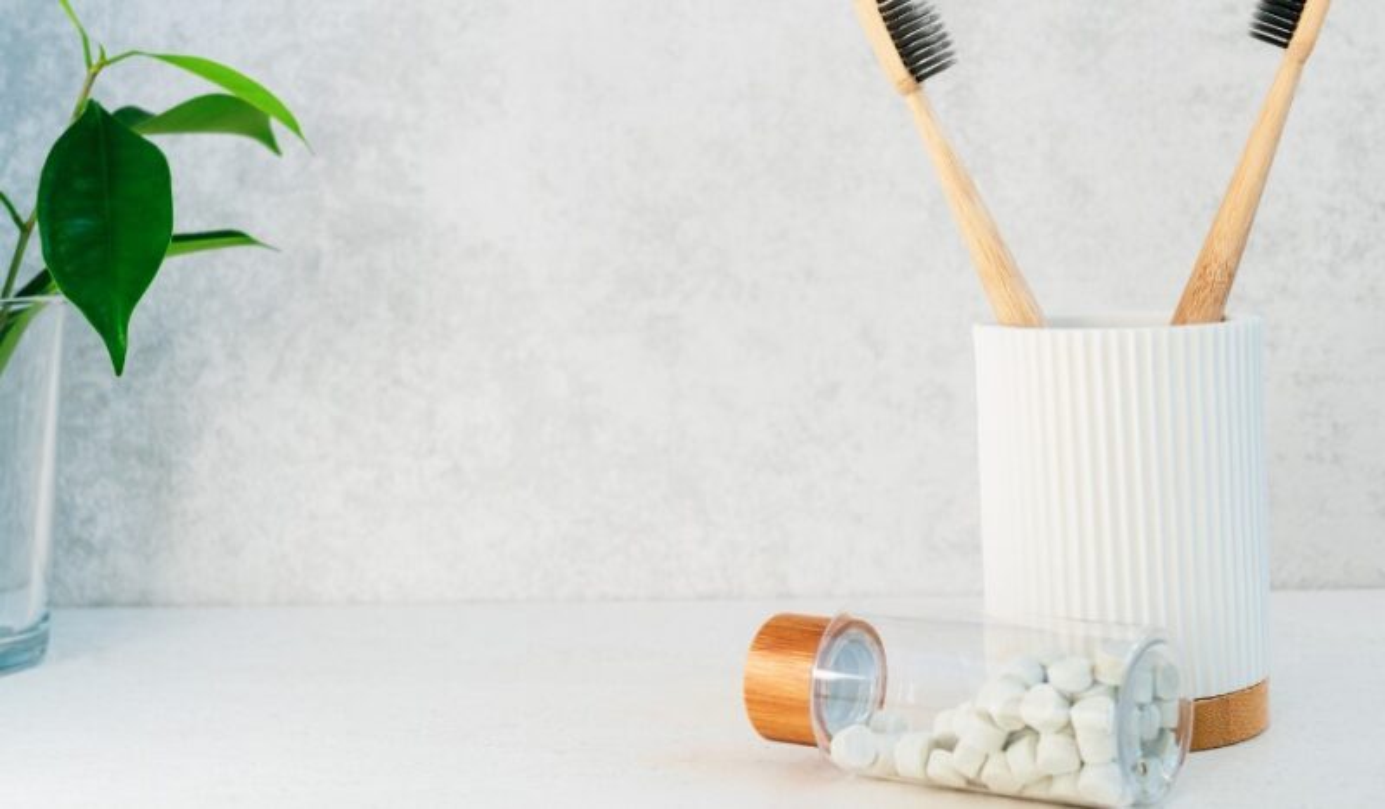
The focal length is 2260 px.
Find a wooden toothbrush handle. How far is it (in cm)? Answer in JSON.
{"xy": [1240, 208], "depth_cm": 57.5}
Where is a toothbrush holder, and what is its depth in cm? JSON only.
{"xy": [1134, 492], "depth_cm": 56.8}
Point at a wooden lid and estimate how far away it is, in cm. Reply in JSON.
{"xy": [783, 678], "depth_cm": 57.0}
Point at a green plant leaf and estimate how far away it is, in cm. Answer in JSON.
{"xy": [104, 222], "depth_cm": 62.2}
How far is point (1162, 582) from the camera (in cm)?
57.0
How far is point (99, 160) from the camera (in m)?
0.631
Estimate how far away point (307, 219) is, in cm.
76.6
